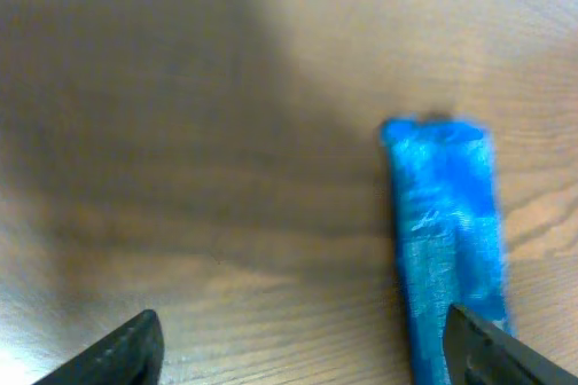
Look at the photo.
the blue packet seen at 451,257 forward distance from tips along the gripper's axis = 8.8 centimetres
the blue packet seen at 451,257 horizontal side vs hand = Right
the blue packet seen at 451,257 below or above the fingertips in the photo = Above
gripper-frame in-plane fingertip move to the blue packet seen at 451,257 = Right by 7.8 centimetres; down by 3.1 centimetres
